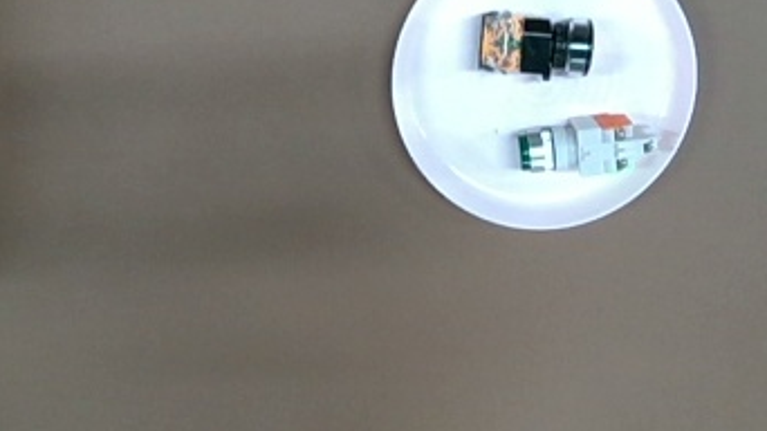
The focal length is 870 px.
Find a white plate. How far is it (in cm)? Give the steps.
Pixel: (463, 113)
Edge pixels: (393, 78), (696, 78)
Apparent size = 696 − 393 = 303 px
Real size ≈ 18.6 cm
Distance = focal length × real size / apparent size = 870 × 18.6 / 303 = 53.4 cm
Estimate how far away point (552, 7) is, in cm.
53.4
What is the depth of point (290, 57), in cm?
55.1
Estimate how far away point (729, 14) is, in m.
0.534
